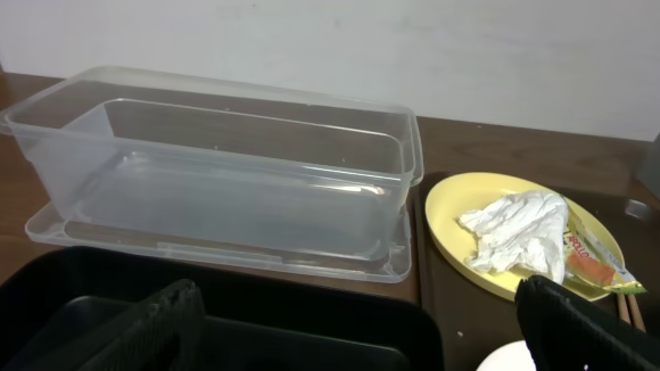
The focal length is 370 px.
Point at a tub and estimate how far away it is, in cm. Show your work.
Position in the image: (219, 166)
Edges: (1, 131), (409, 187)
Size in the image = √((409 - 1)² + (187 - 131)²) = 412 px
Physical size ≈ 30.2 cm
Depth = focal length × physical size / size in the image = 370 × 30.2 / 412 = 27.1 cm
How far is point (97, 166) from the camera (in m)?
0.293
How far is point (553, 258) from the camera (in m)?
0.294
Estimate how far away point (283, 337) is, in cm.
25.5
